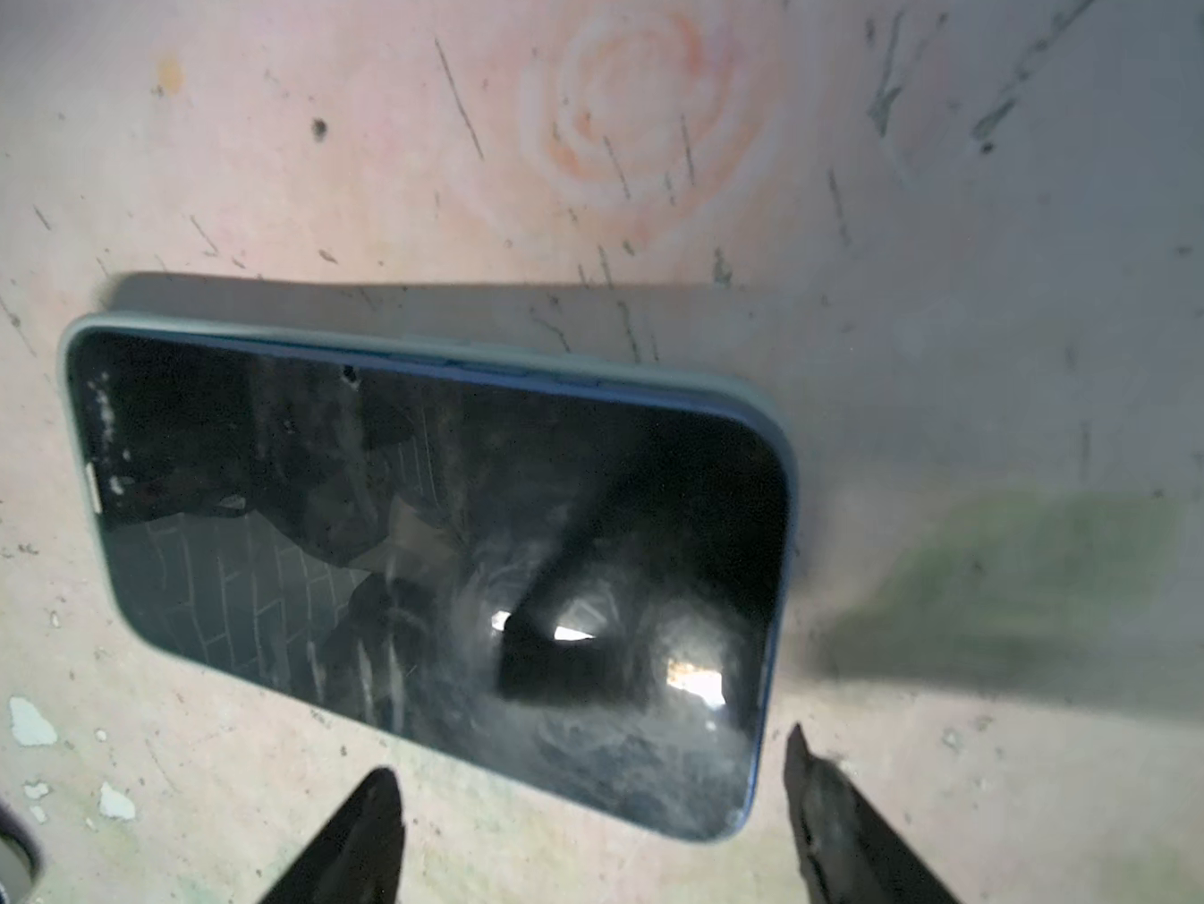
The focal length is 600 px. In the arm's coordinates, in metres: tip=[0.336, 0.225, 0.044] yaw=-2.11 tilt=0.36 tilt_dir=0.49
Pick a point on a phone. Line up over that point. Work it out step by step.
Phone: pixel (467, 543)
Where the gripper would land: (606, 742)
Offset right in the image ≈ -0.025 m
Offset up in the image ≈ 0.032 m
Image right, in the arm's axes = (cos(yaw), sin(yaw)) = (cos(-2.11), sin(-2.11)) = (-0.513, -0.858)
Image up, in the arm's axes = (-sin(yaw), cos(yaw)) = (0.858, -0.513)
Move = offset right * image right + offset up * image up = -0.025 * (-0.513, -0.858) + 0.032 * (0.858, -0.513) = (0.040, 0.005) m
New position = tip + move = (0.336, 0.225) + (0.040, 0.005) = (0.376, 0.230) m
Distance to move = sqrt(0.040^2 + 0.005^2) = 0.040 m
Lined up before moving (within 0.02 m)? 0.040 >= 0.02, so no
